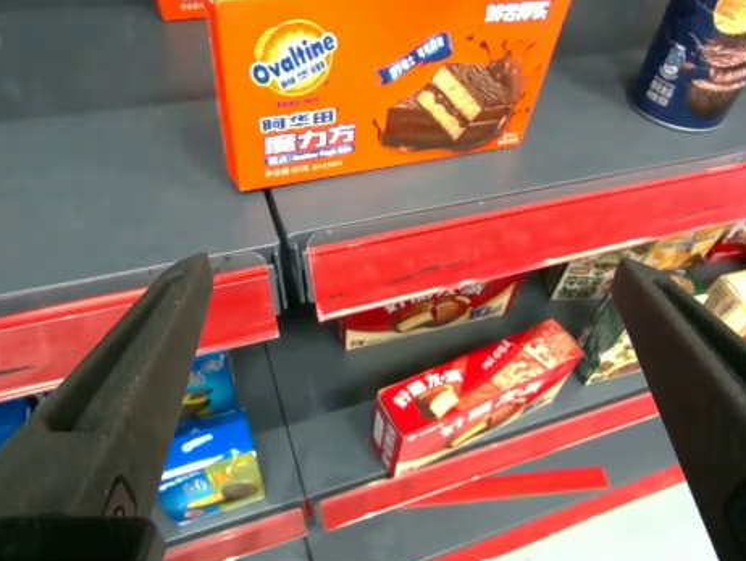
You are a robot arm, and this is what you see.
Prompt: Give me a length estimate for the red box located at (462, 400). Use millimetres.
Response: 248 millimetres

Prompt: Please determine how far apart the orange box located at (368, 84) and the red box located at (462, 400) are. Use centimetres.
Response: 36.6 centimetres

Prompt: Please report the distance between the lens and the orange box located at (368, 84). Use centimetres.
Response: 25.1 centimetres

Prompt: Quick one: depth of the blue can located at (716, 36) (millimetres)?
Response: 297 millimetres

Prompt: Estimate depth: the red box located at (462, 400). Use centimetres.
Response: 53.6 centimetres

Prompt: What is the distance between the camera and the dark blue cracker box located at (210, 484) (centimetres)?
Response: 49.2 centimetres

